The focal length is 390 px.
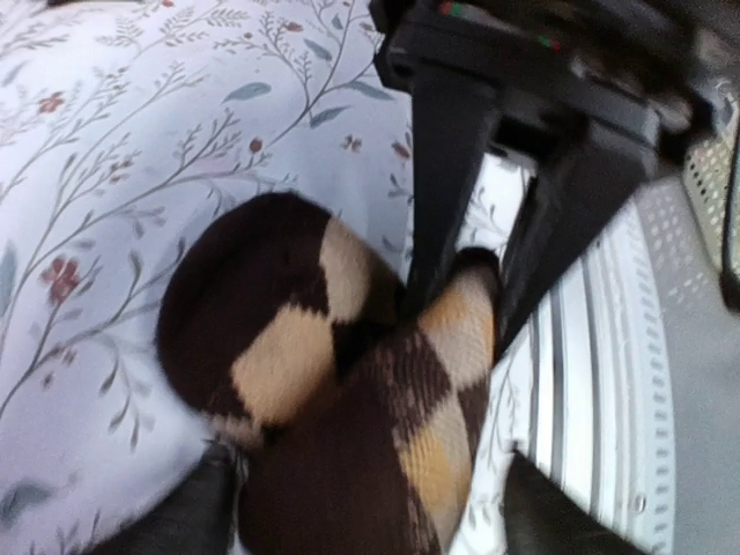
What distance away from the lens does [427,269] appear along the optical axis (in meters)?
0.100

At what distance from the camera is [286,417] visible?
100mm

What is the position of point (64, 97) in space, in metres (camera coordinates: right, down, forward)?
(-0.134, -0.077, 0.128)

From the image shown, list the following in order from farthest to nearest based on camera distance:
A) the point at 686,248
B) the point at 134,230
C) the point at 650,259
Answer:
the point at 686,248 → the point at 650,259 → the point at 134,230

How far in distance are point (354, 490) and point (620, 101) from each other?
103 millimetres

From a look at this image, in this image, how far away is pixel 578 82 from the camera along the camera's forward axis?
0.075 meters

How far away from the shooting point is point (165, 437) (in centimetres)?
9.7

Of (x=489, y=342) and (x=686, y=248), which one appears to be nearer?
(x=489, y=342)

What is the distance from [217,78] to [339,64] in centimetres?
7.1

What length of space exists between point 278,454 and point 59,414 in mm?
70

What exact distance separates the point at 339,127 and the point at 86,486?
174 mm

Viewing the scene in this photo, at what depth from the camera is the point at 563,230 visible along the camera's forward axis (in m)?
0.086

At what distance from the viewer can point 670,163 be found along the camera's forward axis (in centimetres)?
8.9

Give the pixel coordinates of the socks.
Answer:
(337, 382)

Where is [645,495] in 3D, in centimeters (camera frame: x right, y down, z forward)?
(14.8, 11.9, 15.0)

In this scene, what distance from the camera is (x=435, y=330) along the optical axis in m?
0.096

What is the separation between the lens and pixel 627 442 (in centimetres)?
16.1

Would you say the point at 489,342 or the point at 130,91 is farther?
the point at 130,91
